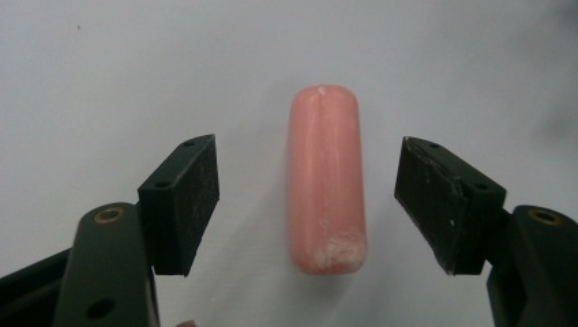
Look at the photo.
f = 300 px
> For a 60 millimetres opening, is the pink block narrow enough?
yes
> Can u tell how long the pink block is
Looks like 75 millimetres.
